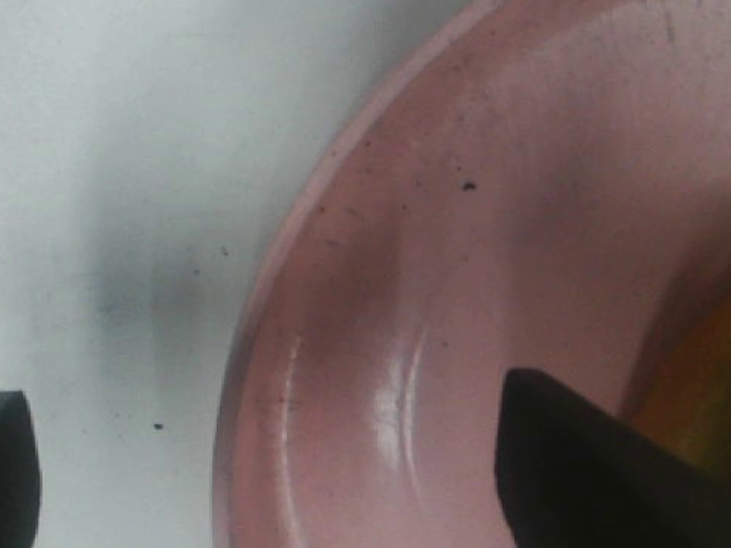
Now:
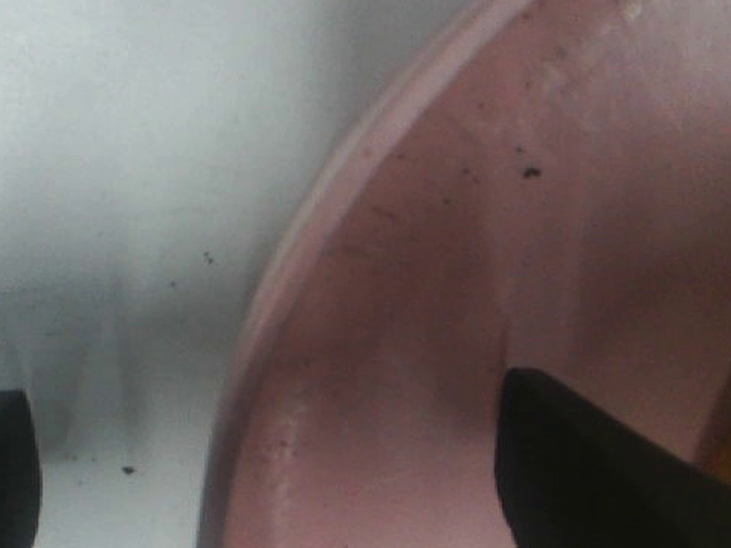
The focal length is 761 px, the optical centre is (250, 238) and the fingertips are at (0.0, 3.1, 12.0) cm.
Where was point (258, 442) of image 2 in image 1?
[260, 398]
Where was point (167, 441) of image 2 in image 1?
[187, 401]
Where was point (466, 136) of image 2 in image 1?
[413, 153]
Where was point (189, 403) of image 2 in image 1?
[206, 368]
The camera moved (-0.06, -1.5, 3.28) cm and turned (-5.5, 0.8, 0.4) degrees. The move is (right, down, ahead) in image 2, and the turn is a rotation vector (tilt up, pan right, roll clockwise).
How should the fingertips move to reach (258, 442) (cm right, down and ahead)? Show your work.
In image 1: (260, 398)
Lens distortion: small
Without the rotation = (260, 398) rotated by (5.5, -0.8, -0.4) degrees = (250, 323)
Parallax in y = 323 - 442 = -119 px
Pixels from centre = 323 - 238 = 85 px
Depth = (focal length × move down - pixels from centre × move ahead) / parallax = (761 × (-1.5) - 85 × 3.28) / (-119) = (-1141.5 - 278.8) / (-119) = -1420.3 / (-119) = 11.9 cm
Right of the camera = (x - centre x) × depth / focal length = (258 - 250) × 11.9 / 761 = 0.1 cm
Down from the camera = (y - centre y) × depth / focal length = (442 - 238) × 11.9 / 761 = 3.2 cm
From the fingertips = (right, down, depth) - fingertips = (0.1, 3.2, 11.9) - (0.0, 3.1, 12.0) = (0.1, 0.1, -0.1) cm
If I closed now, would that point be between the fingertips? yes
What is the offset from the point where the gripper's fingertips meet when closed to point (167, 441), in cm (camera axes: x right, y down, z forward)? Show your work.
In image 1: (187, 401)
Lens distortion: small
Without the rotation = (187, 401) rotated by (5.5, -0.8, -0.4) degrees = (178, 327)
Parallax in y = 327 - 441 = -114 px
Pixels from centre = 327 - 238 = 89 px
Depth = (focal length × move down - pixels from centre × move ahead) / parallax = (761 × (-1.5) - 89 × 3.28) / (-114) = (-1141.5 - 291.92) / (-114) = -1433.42 / (-114) = 12.6 cm
Right of the camera = (x - centre x) × depth / focal length = (167 - 250) × 12.6 / 761 = -1.4 cm
Down from the camera = (y - centre y) × depth / focal length = (441 - 238) × 12.6 / 761 = 3.4 cm
From the fingertips = (right, down, depth) - fingertips = (-1.4, 3.4, 12.6) - (0.0, 3.1, 12.0) = (-1.4, 0.3, 0.6) cm
If I closed now, would that point be between the fingertips? yes
